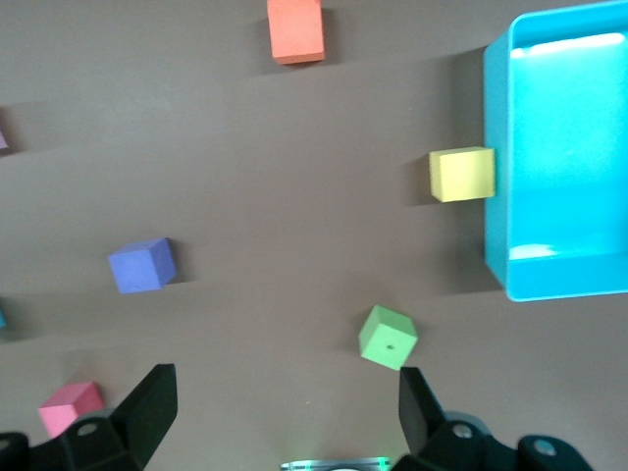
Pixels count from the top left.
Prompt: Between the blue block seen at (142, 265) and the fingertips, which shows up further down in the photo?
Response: The fingertips.

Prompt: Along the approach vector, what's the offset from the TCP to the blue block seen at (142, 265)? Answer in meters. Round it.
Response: 0.36 m.

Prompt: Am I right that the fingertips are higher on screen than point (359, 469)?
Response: Yes.

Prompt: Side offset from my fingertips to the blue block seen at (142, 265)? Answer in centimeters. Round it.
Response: Left by 23 cm.

